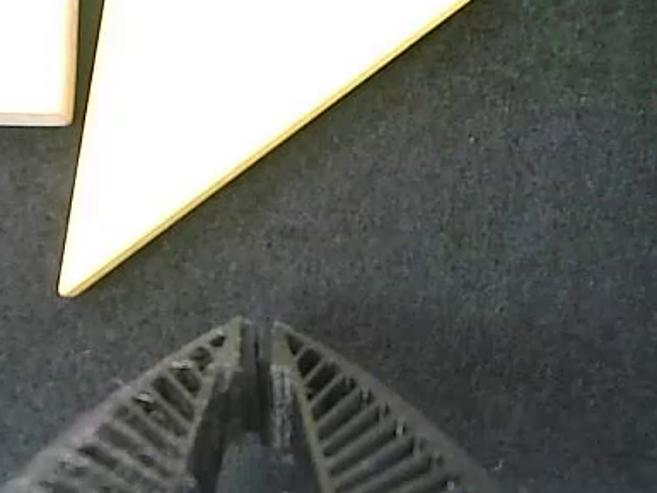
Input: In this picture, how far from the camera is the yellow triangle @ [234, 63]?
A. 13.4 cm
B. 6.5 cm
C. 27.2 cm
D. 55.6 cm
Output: A
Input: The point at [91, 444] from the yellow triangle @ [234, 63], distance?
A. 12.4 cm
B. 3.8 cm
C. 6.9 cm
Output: C
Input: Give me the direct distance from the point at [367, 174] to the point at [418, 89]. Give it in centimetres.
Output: 1.9 cm
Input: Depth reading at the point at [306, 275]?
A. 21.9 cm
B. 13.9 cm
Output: B
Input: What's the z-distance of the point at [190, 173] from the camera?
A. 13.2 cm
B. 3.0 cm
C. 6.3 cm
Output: A
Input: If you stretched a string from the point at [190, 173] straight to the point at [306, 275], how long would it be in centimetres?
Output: 2.8 cm
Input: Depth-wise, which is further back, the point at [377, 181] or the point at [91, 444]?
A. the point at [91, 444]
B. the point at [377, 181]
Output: B
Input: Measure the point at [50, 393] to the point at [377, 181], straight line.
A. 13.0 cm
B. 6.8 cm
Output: B
